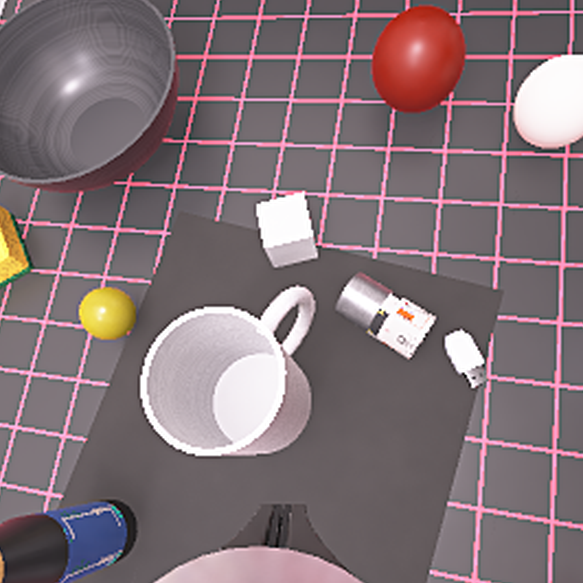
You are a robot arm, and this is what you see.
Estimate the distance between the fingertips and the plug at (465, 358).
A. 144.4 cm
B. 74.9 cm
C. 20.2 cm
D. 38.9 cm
C
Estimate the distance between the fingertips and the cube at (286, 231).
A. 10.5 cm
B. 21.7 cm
B
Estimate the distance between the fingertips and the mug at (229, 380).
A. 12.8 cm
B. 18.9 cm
B
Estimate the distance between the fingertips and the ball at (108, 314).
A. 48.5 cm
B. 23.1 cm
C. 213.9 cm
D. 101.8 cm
B
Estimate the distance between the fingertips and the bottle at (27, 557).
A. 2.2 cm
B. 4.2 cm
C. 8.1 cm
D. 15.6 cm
D
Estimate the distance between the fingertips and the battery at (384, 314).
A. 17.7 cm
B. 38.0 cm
A
